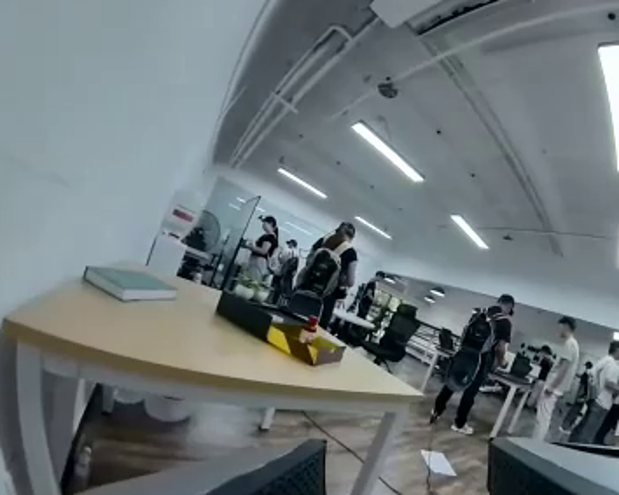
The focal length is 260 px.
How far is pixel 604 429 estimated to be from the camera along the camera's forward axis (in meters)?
1.296

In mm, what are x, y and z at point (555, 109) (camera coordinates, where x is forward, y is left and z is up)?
(1871, -2298, 1625)

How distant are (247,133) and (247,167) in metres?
1.494

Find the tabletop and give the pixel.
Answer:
[182,350]

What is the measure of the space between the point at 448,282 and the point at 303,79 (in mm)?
4319

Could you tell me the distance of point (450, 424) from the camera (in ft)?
7.269

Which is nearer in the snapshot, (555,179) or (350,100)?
(555,179)

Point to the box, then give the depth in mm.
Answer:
(310, 350), 715 mm

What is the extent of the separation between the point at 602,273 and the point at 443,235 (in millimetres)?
3535

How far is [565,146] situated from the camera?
2.093 m

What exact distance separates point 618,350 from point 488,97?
11.266 feet

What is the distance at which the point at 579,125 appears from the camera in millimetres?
1765

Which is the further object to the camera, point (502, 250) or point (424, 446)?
point (502, 250)

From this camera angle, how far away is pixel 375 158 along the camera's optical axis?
5.228m

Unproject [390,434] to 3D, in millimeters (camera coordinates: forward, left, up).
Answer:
(690, -225, -604)

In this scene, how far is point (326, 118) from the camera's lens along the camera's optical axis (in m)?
4.770

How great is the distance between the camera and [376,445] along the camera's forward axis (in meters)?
0.703

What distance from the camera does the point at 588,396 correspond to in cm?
157.5

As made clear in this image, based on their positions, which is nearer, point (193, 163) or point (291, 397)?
point (291, 397)
